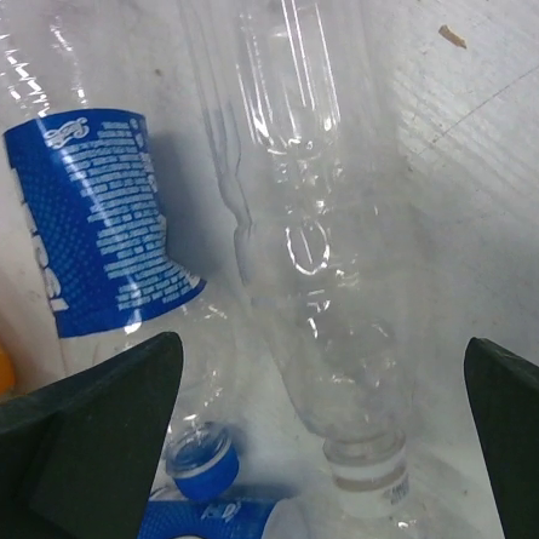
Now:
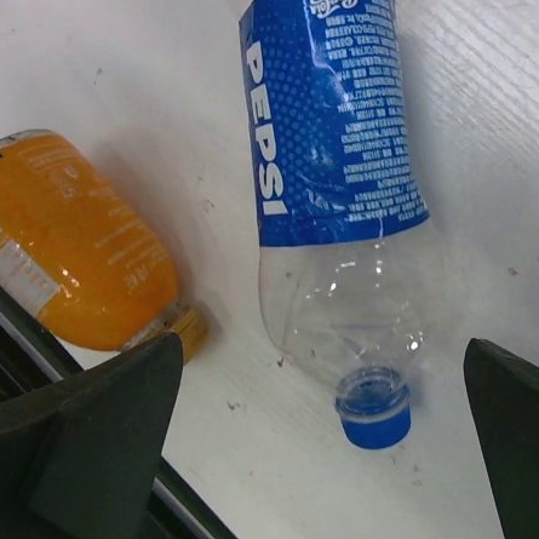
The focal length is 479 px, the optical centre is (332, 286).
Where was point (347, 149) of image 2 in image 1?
[103, 251]
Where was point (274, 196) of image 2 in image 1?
[55, 295]
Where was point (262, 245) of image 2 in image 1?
[59, 336]
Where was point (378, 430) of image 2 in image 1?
[207, 479]
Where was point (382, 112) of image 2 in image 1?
[128, 216]
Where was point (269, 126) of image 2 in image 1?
[38, 237]
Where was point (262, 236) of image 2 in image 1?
[57, 329]
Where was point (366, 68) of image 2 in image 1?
[106, 183]
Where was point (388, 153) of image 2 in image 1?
[140, 249]
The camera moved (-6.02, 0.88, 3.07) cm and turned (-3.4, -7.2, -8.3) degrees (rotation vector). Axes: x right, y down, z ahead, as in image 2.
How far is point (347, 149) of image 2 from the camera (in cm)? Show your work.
Same point in image 1: (103, 251)
Lens distortion: small
Without the rotation = (103, 251) rotated by (3.4, 7.2, 8.3) degrees = (180, 198)
Shift in x = 180 - 347 = -167 px
Pixels from centre = 180 - 332 = -152 px
Depth = (focal length × move right - pixels from centre × move ahead) / shift = (479 × (-6.02) - (-152) × 3.07) / (-167) = (-2883.58 - (-466.64)) / (-167) = -2416.94 / (-167) = 14.5 cm
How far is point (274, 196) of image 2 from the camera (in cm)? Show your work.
Same point in image 1: (55, 295)
Lens distortion: small
Without the rotation = (55, 295) rotated by (3.4, 7.2, 8.3) degrees = (133, 233)
Shift in x = 133 - 274 = -141 px
Pixels from centre = 133 - 332 = -199 px
Depth = (focal length × move right - pixels from centre × move ahead) / shift = (479 × (-6.02) - (-199) × 3.07) / (-141) = (-2883.58 - (-610.93)) / (-141) = -2272.65 / (-141) = 16.1 cm
